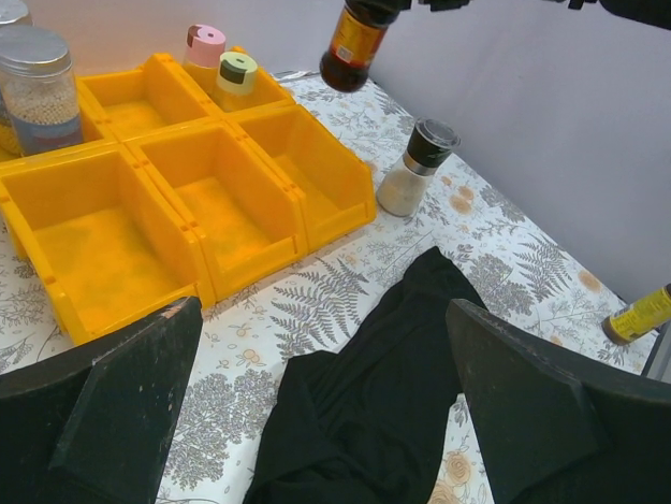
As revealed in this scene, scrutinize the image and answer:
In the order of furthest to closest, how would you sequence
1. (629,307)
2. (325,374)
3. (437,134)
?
(629,307), (437,134), (325,374)

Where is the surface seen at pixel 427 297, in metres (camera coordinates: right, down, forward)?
(0.104, 0.051, 0.478)

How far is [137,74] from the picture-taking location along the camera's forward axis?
0.548 metres

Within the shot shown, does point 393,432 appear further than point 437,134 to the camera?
No

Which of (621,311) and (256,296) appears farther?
(621,311)

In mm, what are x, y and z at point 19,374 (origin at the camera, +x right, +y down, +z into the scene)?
(-62, 24, 80)

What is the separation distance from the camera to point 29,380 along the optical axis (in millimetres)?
75

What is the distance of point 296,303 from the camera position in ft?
1.514

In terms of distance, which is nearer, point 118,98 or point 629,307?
point 118,98

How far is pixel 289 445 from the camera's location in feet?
1.064

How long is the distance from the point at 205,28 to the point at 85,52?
0.149m

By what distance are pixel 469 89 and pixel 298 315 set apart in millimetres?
558

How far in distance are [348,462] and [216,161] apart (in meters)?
0.365

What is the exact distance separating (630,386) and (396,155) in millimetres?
665

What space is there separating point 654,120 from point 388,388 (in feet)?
1.803

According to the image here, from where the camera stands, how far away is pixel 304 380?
0.375 metres

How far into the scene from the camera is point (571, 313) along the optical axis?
0.611 meters

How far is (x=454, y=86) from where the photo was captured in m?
0.785

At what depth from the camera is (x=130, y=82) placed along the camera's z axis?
1.793 feet

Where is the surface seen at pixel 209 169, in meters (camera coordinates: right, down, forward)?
(-0.155, -0.102, 0.516)

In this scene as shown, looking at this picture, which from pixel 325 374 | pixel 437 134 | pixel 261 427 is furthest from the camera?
pixel 437 134

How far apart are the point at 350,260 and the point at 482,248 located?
0.749 feet

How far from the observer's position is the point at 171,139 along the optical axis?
441mm
